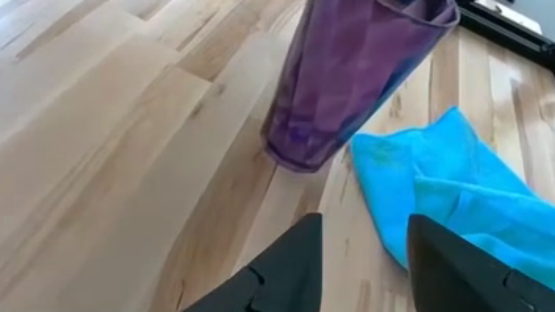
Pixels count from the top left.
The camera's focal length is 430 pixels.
Query: distance camera the translucent purple cup at pixel (350, 53)
Roughly is fine.
Result: 0.25 meters.
Query: The light blue cloth at pixel (488, 211) nearer to the lens than the spot at (324, 278)? Answer yes or no.
Result: No.
Query: Estimate the true distance between the light blue cloth at pixel (488, 211) and the spot at (16, 104). Roughly is fine.
Result: 0.40 meters.
Query: Find the depth of the spot at (16, 104). Roughly is fine.
Result: 0.34 meters.
Query: So how far is the spot at (145, 94) from the translucent purple cup at pixel (350, 53)? Roughly is fine.
Result: 0.21 meters.
